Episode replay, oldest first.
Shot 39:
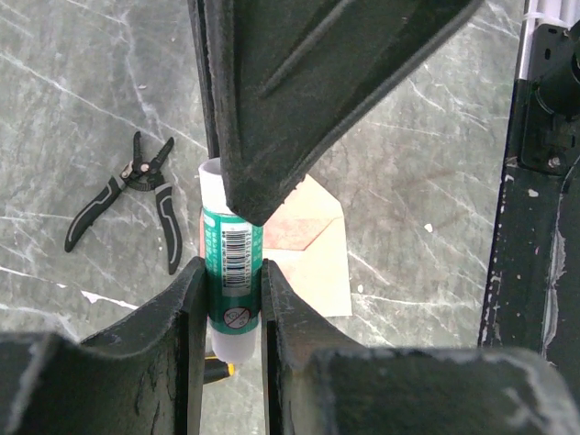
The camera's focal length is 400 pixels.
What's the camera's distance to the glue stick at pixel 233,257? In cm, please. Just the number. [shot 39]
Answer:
12.3
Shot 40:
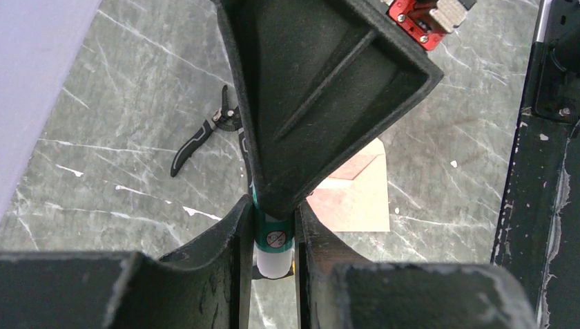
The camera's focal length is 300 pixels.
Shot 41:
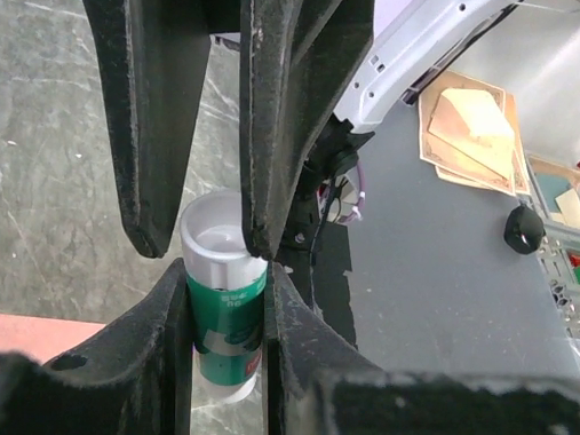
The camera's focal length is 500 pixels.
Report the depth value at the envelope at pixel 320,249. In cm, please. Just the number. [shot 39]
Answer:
45.0
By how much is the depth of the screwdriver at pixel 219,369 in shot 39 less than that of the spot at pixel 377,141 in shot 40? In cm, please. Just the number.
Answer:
39.3
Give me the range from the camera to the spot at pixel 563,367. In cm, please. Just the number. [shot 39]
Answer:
43.8
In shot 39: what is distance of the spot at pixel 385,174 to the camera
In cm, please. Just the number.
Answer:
48.1
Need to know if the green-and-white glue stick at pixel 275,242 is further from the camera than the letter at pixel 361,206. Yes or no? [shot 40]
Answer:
No
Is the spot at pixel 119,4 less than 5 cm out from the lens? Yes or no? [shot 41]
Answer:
No
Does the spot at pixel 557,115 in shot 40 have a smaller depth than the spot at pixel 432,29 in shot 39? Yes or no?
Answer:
No
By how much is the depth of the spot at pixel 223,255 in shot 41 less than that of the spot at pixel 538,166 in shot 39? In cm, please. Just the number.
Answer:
37.8
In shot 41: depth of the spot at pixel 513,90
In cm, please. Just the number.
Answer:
127.2
